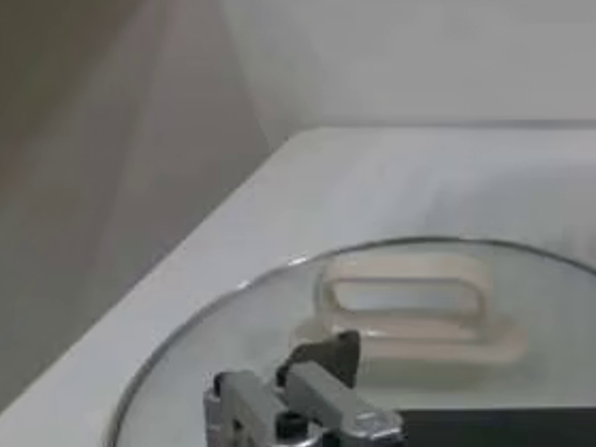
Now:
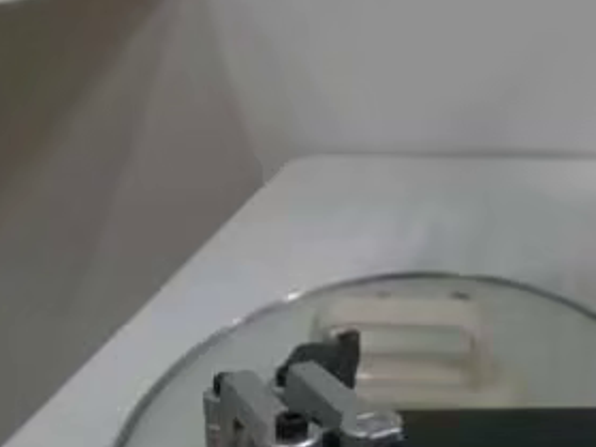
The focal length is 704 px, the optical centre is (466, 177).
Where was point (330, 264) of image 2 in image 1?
[337, 229]
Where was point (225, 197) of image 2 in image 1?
[233, 170]
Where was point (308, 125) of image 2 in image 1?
[315, 95]
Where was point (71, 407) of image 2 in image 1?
[77, 368]
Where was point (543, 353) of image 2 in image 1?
[553, 314]
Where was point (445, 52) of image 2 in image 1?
[452, 19]
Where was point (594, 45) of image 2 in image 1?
out of view
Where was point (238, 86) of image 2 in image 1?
[244, 57]
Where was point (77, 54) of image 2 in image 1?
[83, 27]
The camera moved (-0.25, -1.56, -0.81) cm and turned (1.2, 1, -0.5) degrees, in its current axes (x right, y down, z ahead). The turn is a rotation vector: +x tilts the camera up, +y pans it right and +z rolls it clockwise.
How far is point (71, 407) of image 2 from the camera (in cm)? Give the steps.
Same point in image 1: (77, 368)
Lens distortion: small
Without the rotation = (77, 368) rotated by (-1.2, -1, 0.5) degrees = (57, 382)
Shift in y = 382 - 407 = -25 px
Pixels from centre = 382 - 177 = 205 px
Depth = (focal length * move down - pixels from centre * move ahead) / shift = (704 * (-1.56) - 205 * (-0.81)) / (-25) = (-1098.24 - (-166.05)) / (-25) = -932.19 / (-25) = 37.3 cm
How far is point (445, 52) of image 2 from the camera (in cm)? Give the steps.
Same point in image 1: (452, 19)
Lens distortion: small
Without the rotation = (452, 19) rotated by (-1.2, -1, 0.5) degrees = (441, 34)
Shift in y = 34 - 52 = -18 px
Pixels from centre = 34 - 177 = -143 px
Depth = (focal length * move down - pixels from centre * move ahead) / shift = (704 * (-1.56) - (-143) * (-0.81)) / (-18) = (-1098.24 - 115.83) / (-18) = -1214.07 / (-18) = 67.4 cm
